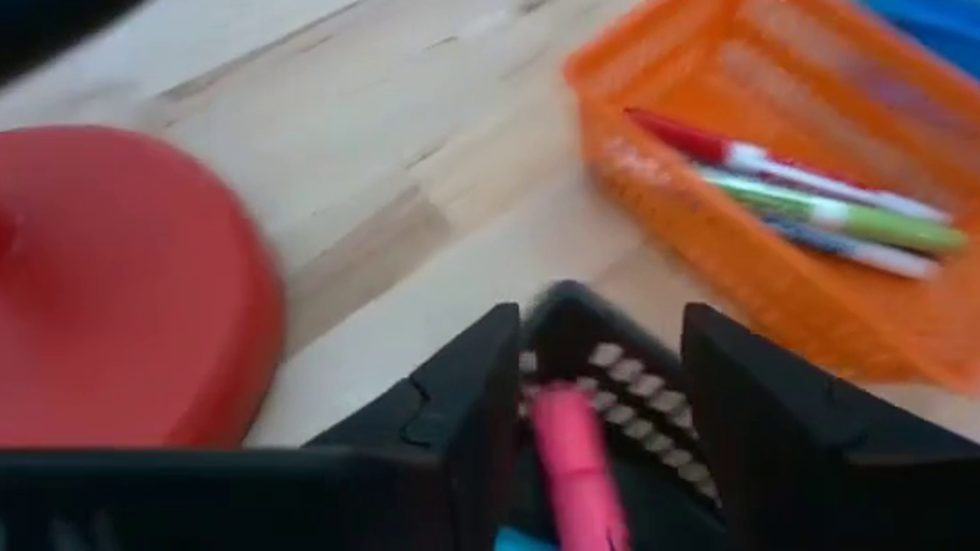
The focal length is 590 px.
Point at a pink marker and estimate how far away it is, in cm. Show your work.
Pixel: (566, 425)
Endpoints: (548, 477), (606, 463)
Span in the image = sqrt((606 - 548)^2 + (477 - 463)^2) = 60 px
Real span ≈ 1.6 cm
Depth = focal length * real span / span in the image = 590 * 1.6 / 60 = 15.7 cm
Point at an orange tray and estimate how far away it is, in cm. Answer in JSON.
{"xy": [747, 55], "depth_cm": 25.7}
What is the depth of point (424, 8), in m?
0.277
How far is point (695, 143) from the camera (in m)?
0.225
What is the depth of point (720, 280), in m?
0.212
